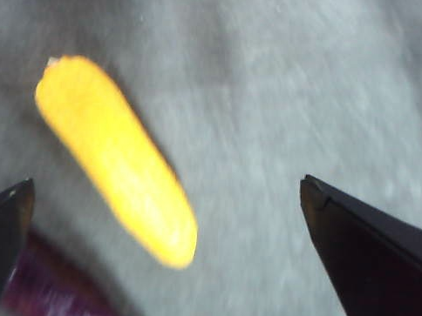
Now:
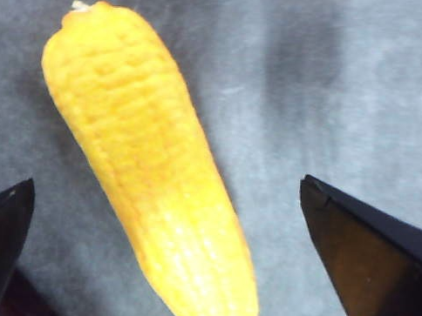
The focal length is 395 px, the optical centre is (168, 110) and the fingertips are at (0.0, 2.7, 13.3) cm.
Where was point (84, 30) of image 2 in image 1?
[59, 77]
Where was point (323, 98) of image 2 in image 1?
[221, 93]
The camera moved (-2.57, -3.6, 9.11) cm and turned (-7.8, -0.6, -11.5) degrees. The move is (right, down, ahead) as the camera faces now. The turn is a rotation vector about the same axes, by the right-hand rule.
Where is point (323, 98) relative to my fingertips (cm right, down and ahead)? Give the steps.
Match in image 1: (221, 93)
Lens distortion: small
Without the rotation = (221, 93) rotated by (7.8, 0.6, 11.5) degrees = (234, 50)
Shift in x = 234 - 323 = -89 px
Pixels from centre = 234 - 168 = 66 px
Depth = (focal length * move right - pixels from centre * move ahead) / shift = (395 * (-2.57) - 66 * 9.11) / (-89) = (-1015.15 - 601.26) / (-89) = -1616.41 / (-89) = 18.2 cm
Right of the camera = (x - centre x) * depth / focal length = (323 - 168) * 18.2 / 395 = 7.1 cm
Down from the camera = (y - centre y) * depth / focal length = (98 - 110) * 18.2 / 395 = -0.6 cm
From the fingertips = (right, down, depth) - fingertips = (7.1, -0.6, 18.2) - (0.0, 2.7, 13.3) = (7.1, -3.3, 4.9) cm
Between the fingers? no
